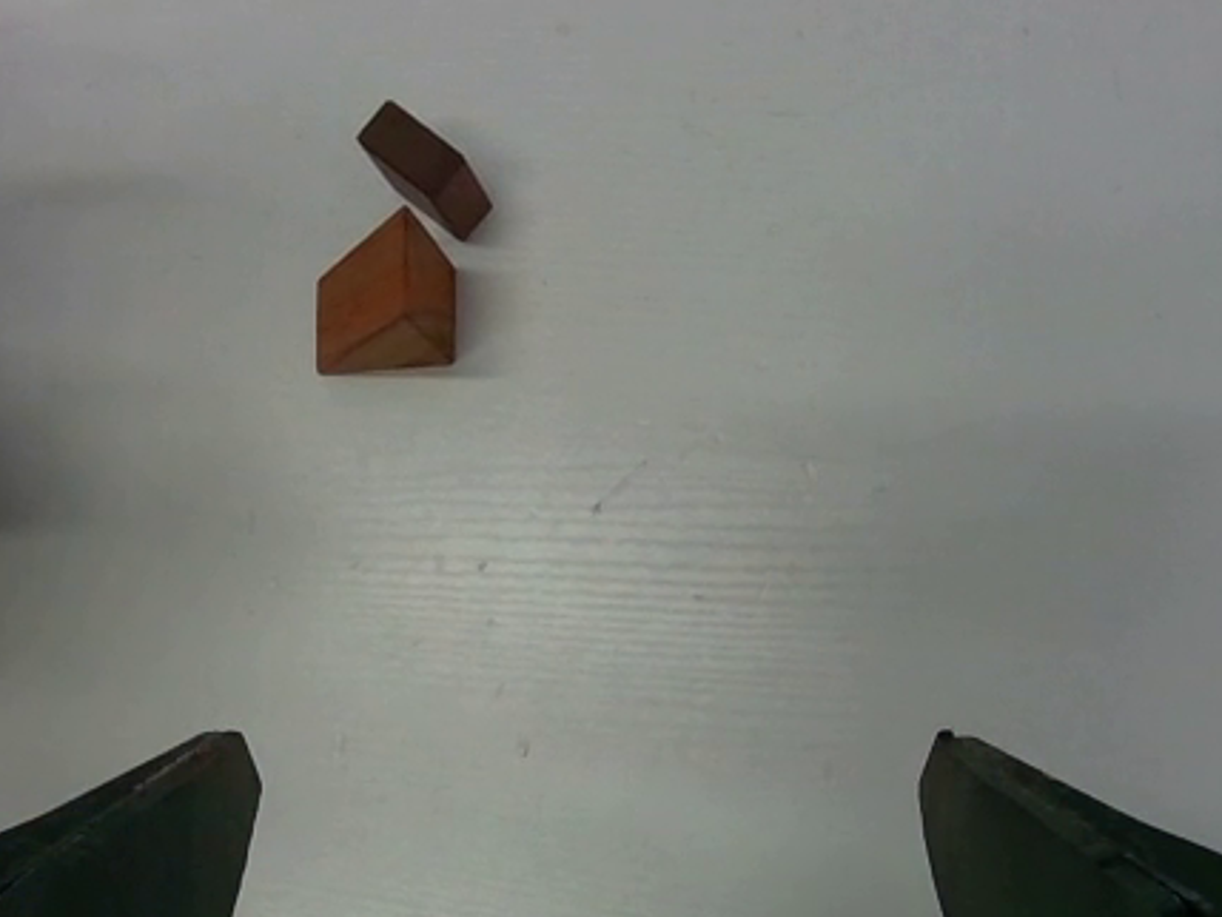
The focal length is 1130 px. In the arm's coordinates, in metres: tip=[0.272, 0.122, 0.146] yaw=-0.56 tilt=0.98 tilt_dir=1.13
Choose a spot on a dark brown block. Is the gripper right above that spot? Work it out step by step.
Dark brown block: pixel (425, 169)
Going straight down, the gripper lands at: (689, 745)
Error right in the image ~ -0.063 m
Error up in the image ~ 0.150 m
Image right, in the arm's axes = (cos(yaw), sin(yaw)) = (cos(-0.56), sin(-0.56)) = (0.847, -0.531)
Image up, in the arm's axes = (-sin(yaw), cos(yaw)) = (0.531, 0.847)
Move = error right * image right + error up * image up = -0.063 * (0.847, -0.531) + 0.150 * (0.531, 0.847) = (0.026, 0.161) m
New position = tip + move = (0.272, 0.122) + (0.026, 0.161) = (0.298, 0.283) m
Length of the move = sqrt(0.026**2 + 0.161**2) = 0.163 m
Lined up (within 0.02 m)? 0.163 >= 0.02, so no
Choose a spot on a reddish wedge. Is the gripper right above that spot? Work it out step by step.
Reddish wedge: pixel (385, 294)
Going straight down, the gripper lands at: (689, 745)
Error right in the image ~ -0.072 m
Error up in the image ~ 0.115 m
Image right, in the arm's axes = (cos(yaw), sin(yaw)) = (cos(-0.56), sin(-0.56)) = (0.847, -0.531)
Image up, in the arm's axes = (-sin(yaw), cos(yaw)) = (0.531, 0.847)
Move = error right * image right + error up * image up = -0.072 * (0.847, -0.531) + 0.115 * (0.531, 0.847) = (0.000, 0.136) m
New position = tip + move = (0.272, 0.122) + (0.000, 0.136) = (0.272, 0.258) m
Length of the move = sqrt(0.000**2 + 0.136**2) = 0.136 m
Lined up (within 0.02 m)? 0.136 >= 0.02, so no
